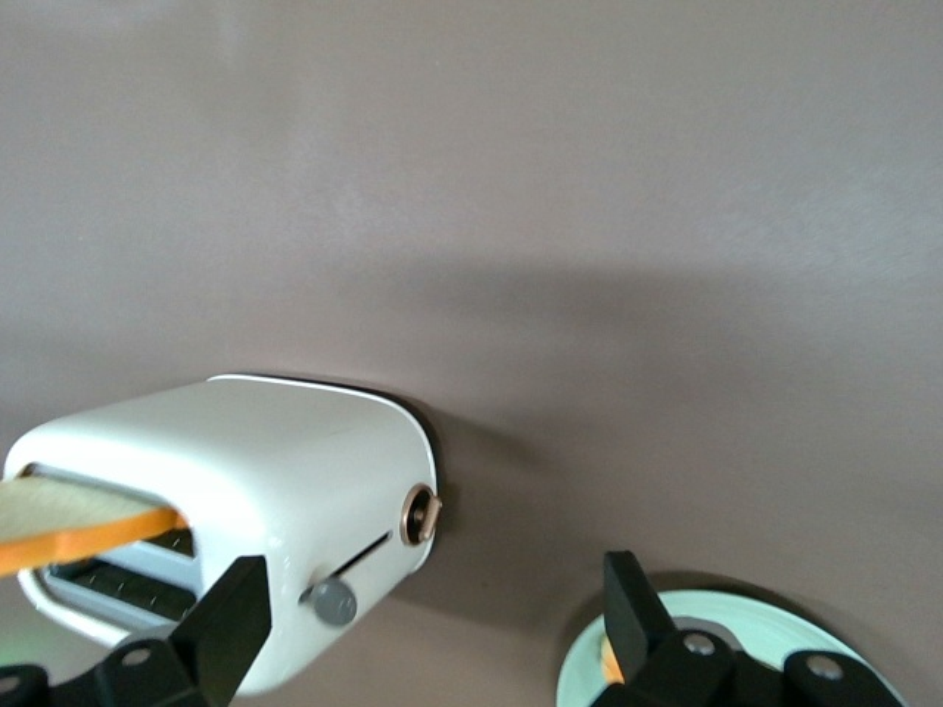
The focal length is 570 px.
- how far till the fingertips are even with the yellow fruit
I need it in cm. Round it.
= no yellow fruit in view
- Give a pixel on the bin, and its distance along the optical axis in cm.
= no bin visible
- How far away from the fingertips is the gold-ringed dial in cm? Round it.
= 22
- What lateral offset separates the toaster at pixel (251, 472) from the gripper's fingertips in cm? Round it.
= 10 left
